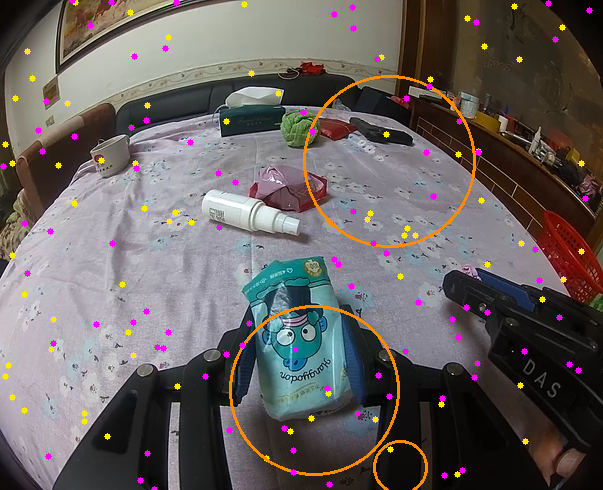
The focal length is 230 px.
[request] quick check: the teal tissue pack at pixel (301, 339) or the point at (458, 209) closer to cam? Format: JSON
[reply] {"answer": "teal tissue pack at pixel (301, 339)"}
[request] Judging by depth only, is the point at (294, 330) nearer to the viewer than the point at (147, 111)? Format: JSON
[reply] {"answer": true}
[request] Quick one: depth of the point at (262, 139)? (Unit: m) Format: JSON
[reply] {"answer_m": 0.412}
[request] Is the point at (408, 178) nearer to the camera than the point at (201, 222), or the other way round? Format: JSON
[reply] {"answer": "point at (201, 222)"}
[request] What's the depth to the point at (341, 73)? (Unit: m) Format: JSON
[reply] {"answer_m": 1.314}
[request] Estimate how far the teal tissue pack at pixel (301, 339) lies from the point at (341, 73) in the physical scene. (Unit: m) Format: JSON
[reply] {"answer_m": 1.833}
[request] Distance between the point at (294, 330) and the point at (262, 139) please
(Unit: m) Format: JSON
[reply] {"answer_m": 0.409}
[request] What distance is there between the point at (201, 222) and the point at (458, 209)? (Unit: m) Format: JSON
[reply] {"answer_m": 0.324}
